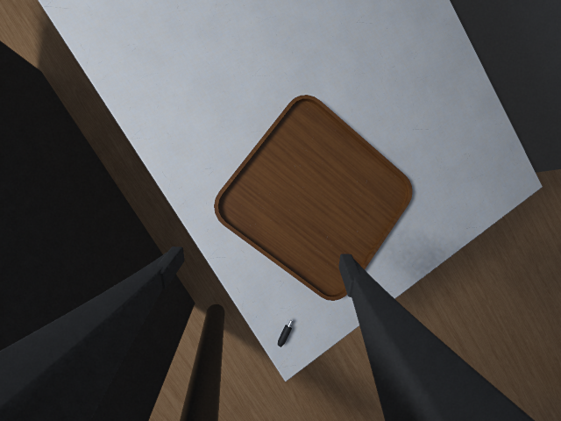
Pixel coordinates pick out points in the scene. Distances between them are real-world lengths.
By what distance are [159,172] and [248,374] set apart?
1.299 m

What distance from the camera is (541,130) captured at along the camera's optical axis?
0.555m

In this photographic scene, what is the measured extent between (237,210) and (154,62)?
0.249 m

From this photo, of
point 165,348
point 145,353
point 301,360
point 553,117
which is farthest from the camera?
point 165,348

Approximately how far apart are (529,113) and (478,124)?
177 mm

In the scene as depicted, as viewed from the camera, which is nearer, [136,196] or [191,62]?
[191,62]

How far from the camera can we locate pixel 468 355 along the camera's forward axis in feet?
5.181

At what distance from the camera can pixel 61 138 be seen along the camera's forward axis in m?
0.969

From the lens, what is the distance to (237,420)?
132.0 centimetres

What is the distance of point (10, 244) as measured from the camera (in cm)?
49.2

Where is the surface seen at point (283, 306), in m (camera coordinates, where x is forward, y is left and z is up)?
(0.419, -0.005, -0.154)

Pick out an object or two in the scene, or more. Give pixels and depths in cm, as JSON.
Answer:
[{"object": "plug", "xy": [285, 334], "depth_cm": 40.7}, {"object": "tray", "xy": [314, 196], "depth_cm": 42.7}]

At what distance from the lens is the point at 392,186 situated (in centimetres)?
45.4

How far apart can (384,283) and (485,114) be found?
37.4 centimetres

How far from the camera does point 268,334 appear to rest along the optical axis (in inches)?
16.30

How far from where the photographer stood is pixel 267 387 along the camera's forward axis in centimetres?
135.1

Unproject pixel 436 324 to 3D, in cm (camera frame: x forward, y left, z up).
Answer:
(154.1, -92.1, -66.8)

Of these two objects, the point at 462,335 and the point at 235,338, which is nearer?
the point at 235,338
